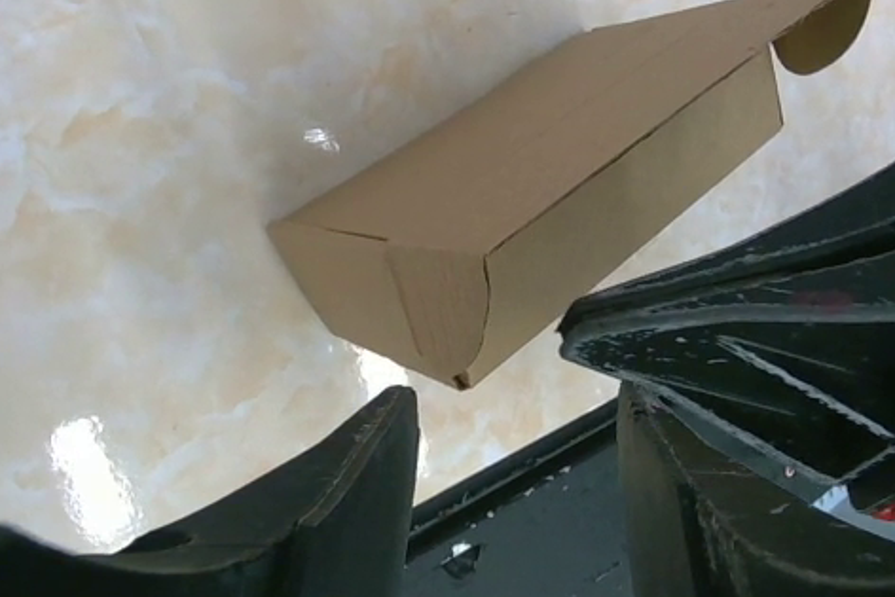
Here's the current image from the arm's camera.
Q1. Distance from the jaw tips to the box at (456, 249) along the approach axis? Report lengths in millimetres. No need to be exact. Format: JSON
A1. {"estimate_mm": 44}

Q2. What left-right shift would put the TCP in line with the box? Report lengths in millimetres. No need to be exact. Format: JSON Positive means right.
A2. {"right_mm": -14}

